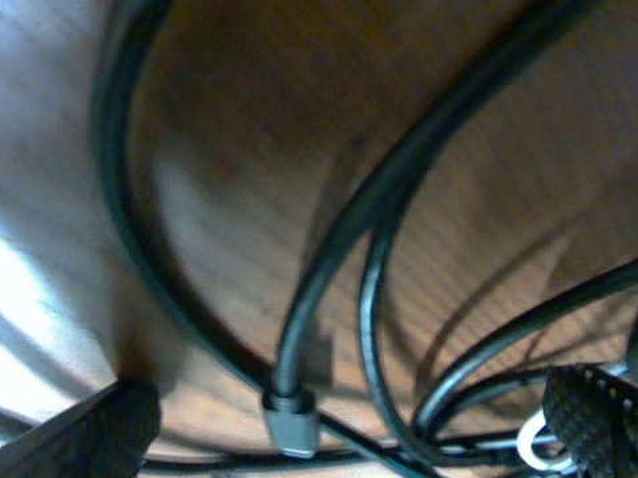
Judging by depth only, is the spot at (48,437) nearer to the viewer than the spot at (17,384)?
Yes

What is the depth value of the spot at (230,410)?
111 millimetres

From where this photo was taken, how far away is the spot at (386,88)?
67 millimetres

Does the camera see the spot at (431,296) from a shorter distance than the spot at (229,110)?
No

